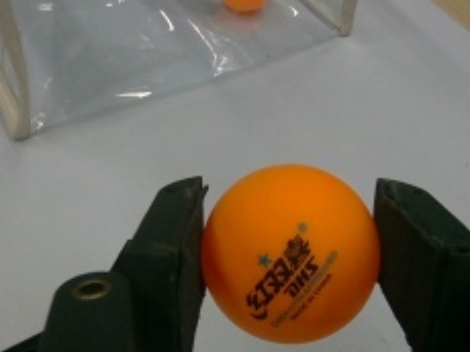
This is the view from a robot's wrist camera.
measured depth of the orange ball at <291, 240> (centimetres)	8.2
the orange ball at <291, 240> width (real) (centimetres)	3.5
